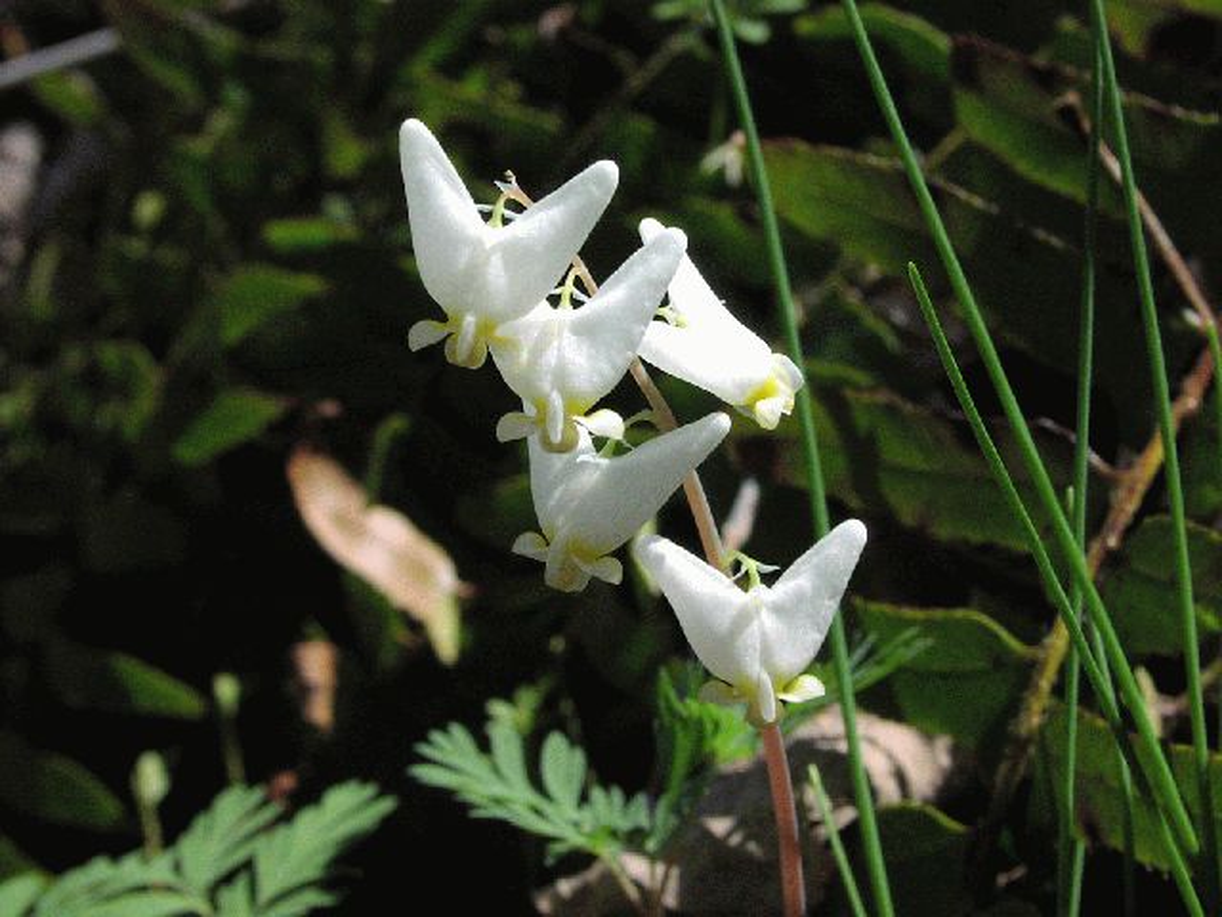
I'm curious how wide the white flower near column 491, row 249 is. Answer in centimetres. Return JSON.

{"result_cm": 1.8}

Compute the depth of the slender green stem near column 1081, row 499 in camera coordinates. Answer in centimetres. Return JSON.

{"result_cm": 19.5}

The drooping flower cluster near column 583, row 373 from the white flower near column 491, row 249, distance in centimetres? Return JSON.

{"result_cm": 1.3}

